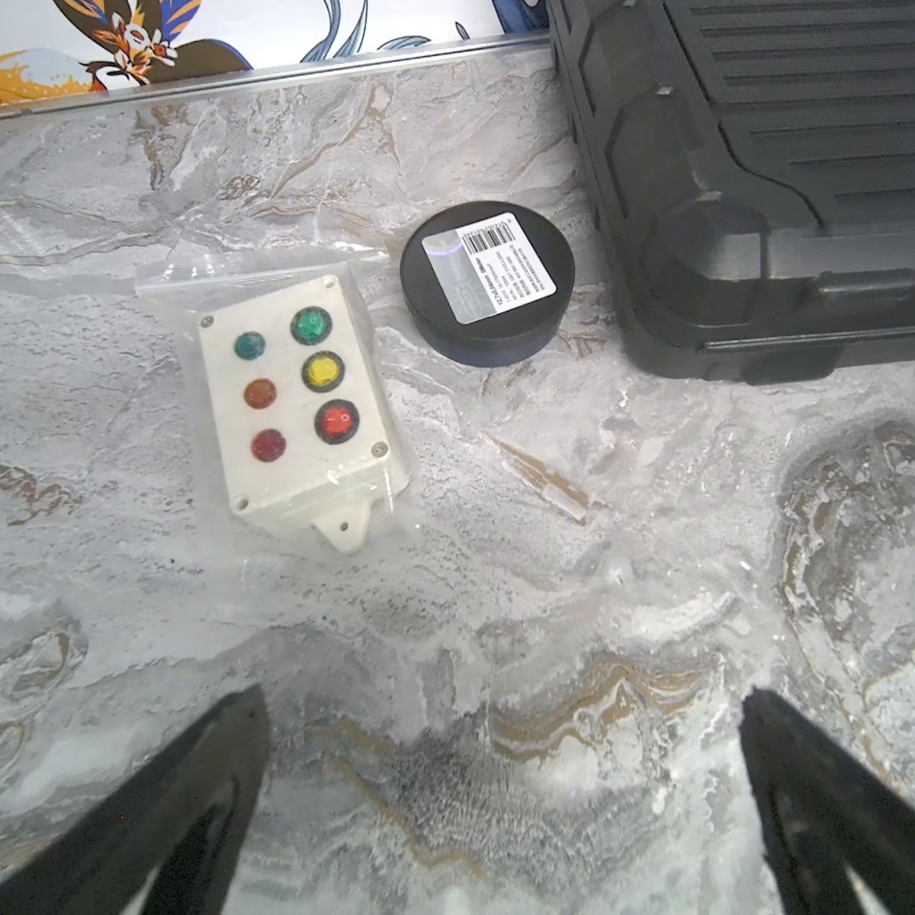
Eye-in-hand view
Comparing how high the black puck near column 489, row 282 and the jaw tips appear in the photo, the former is higher.
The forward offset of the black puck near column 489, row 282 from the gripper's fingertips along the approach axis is 18 cm.
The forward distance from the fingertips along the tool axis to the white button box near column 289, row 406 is 11 cm.
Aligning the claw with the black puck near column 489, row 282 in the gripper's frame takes 1 cm left and 4 cm up.
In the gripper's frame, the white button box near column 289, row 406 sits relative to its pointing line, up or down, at 1 cm up.
